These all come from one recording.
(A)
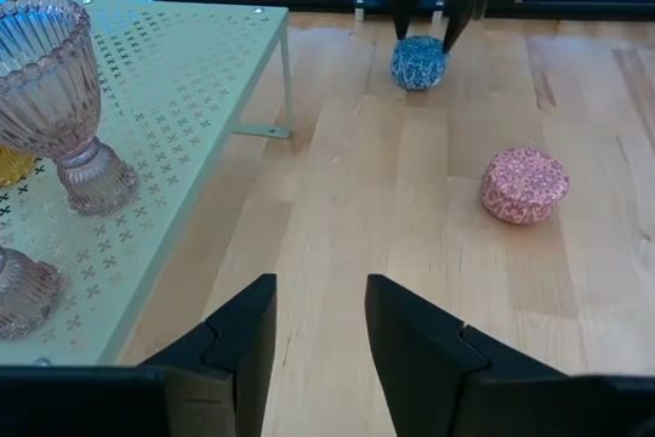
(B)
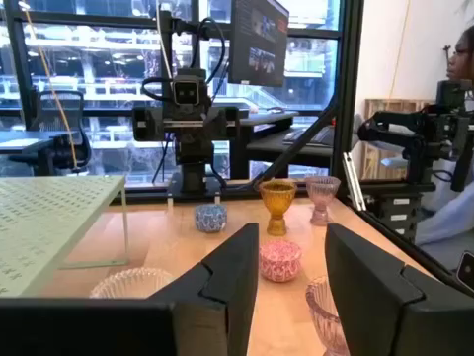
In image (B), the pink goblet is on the right.
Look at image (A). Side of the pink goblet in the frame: left.
